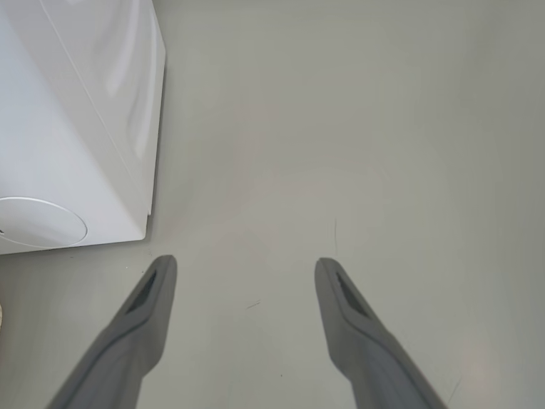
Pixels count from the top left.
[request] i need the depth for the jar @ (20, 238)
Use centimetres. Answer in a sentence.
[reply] I can't see the jar here.
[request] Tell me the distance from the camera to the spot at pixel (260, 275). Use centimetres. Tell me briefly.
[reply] Estimated at 39.6 cm.
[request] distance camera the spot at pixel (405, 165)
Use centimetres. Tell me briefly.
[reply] Maybe 47.9 cm.
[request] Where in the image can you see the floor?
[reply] (421, 131)
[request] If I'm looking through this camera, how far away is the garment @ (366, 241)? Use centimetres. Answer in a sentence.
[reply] This photo doesn't show any garment.
